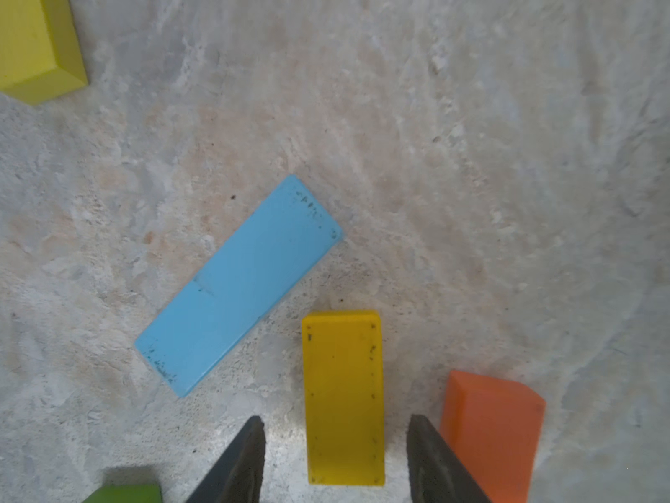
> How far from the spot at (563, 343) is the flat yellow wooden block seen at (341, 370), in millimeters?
87 mm
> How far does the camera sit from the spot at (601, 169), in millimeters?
106 mm
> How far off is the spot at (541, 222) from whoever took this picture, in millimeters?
108 mm
